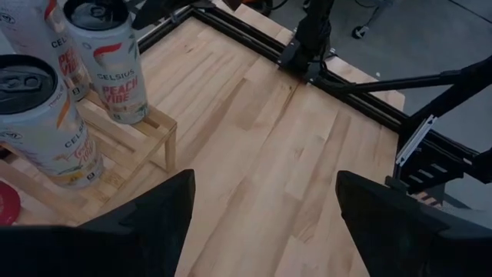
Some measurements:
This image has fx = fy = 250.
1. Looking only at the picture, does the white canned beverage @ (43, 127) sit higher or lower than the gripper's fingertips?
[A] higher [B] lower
[A] higher
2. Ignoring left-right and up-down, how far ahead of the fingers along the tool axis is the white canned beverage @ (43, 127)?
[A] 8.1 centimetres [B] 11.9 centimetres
[A] 8.1 centimetres
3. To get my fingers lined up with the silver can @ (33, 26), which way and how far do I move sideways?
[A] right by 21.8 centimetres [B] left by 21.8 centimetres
[B] left by 21.8 centimetres
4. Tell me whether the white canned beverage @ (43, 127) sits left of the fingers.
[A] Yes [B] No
[A] Yes
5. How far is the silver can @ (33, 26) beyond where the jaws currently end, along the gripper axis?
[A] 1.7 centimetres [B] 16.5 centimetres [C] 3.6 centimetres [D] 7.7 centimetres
[B] 16.5 centimetres
